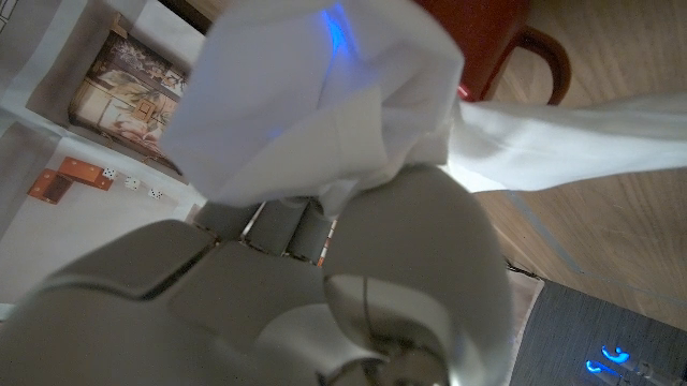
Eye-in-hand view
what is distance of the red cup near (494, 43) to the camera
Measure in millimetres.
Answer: about 111 millimetres
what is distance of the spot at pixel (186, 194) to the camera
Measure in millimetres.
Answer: about 347 millimetres
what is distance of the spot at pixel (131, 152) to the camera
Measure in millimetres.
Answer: about 312 millimetres
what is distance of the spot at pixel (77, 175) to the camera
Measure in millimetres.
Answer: about 290 millimetres
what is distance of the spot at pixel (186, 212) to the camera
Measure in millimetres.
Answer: about 350 millimetres
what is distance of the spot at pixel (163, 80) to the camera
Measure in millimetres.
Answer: about 312 millimetres
